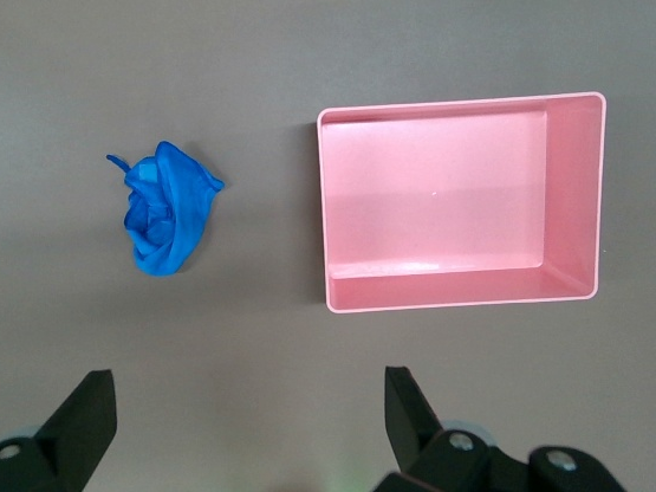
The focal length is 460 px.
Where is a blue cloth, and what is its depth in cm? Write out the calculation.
Position in the image: (171, 185)
Edge pixels: (158, 144), (187, 255)
Span in the image = √((187 − 158)² + (255 − 144)²) = 115 px
Physical span ≈ 15.3 cm
Distance = focal length × physical span / span in the image = 460 × 15.3 / 115 = 61.2 cm
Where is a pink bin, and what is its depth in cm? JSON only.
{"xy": [460, 202], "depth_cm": 62.2}
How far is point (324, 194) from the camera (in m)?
0.546
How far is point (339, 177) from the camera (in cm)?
62.2
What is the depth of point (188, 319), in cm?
66.7
